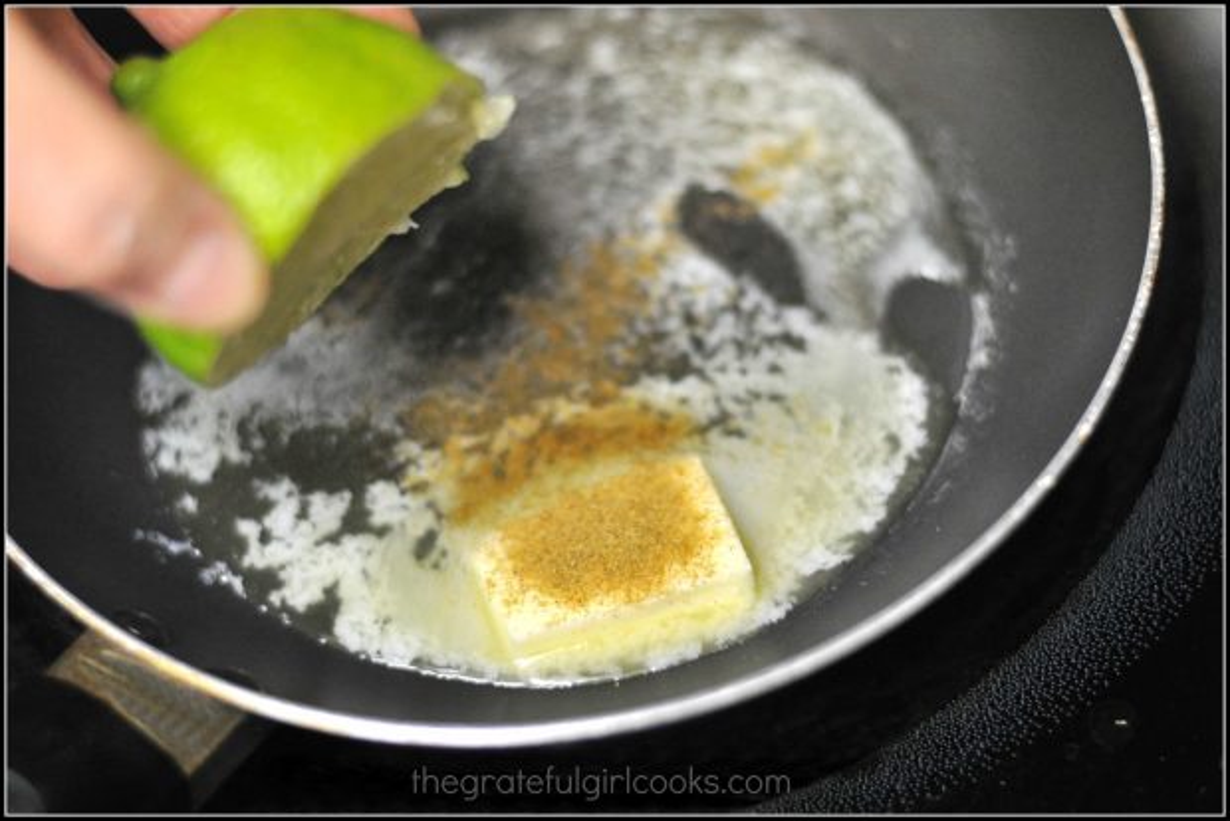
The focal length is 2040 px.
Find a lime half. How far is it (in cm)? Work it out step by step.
Location: (306, 151)
Edges: (147, 338), (401, 32)
Apparent size = √((401 − 147)² + (338 − 32)²) = 398 px
Real size ≈ 5.0 cm
Distance from the camera = focal length × real size / apparent size = 2040 × 5.0 / 398 = 25.6 cm
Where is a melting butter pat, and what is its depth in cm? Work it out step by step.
Location: (615, 570)
Edges: (485, 601), (738, 538)
Apparent size = √((738 − 485)² + (601 − 538)²) = 261 px
Real size ≈ 3.8 cm
Distance from the camera = focal length × real size / apparent size = 2040 × 3.8 / 261 = 29.7 cm
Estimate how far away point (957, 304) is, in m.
0.330
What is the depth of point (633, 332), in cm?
33.5
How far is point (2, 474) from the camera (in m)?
0.301
